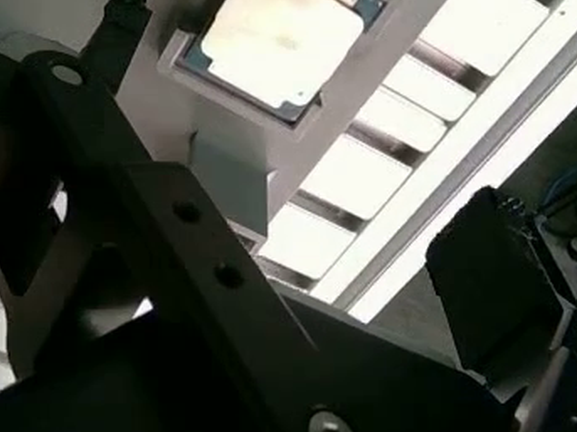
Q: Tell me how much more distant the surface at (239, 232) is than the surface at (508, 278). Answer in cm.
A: 10.0
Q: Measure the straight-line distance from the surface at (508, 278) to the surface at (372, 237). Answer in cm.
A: 16.5
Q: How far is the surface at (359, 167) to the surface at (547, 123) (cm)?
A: 7.6
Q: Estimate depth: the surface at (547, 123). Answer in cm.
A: 26.4
